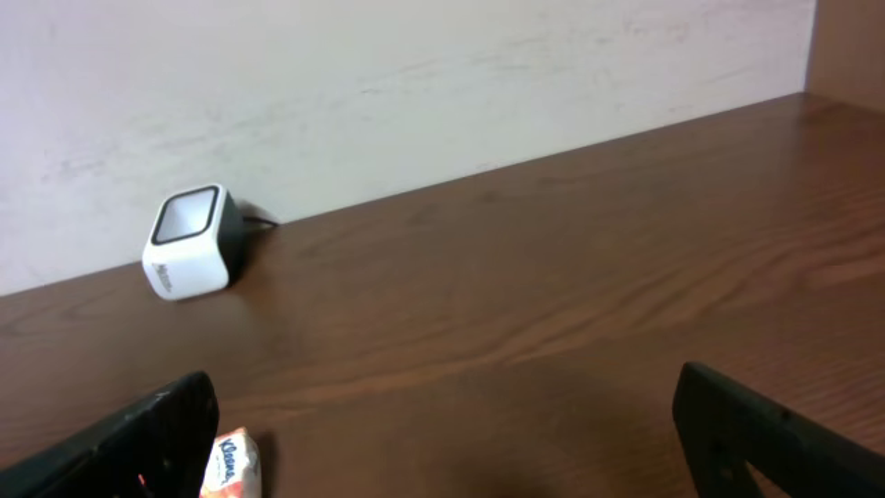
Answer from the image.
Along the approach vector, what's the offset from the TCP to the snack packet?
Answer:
10.9 centimetres.
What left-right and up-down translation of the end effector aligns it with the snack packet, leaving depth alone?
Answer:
12.3 centimetres to the left, 15.4 centimetres down.
